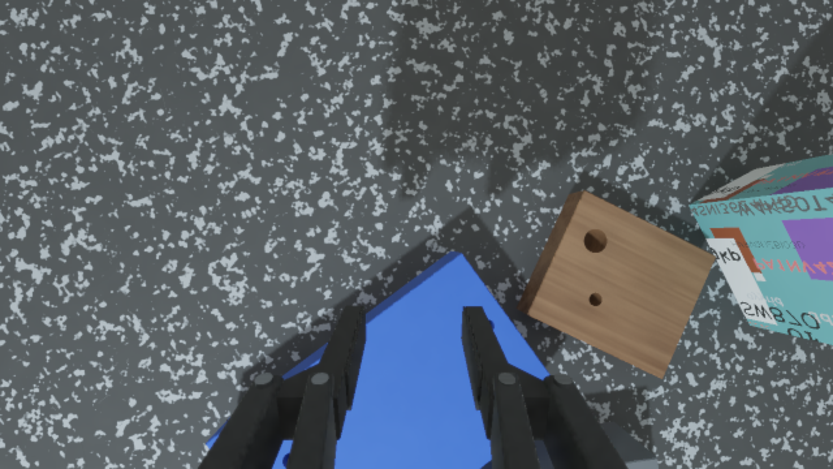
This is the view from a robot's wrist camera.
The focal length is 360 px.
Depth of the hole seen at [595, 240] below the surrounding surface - 0.017 meters
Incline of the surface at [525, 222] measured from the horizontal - 0 deg
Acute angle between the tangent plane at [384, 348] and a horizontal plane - 0 deg
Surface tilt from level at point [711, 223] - 90 deg
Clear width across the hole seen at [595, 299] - 0.008 meters
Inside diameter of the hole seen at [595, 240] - 0.014 meters
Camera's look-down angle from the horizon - 86 deg
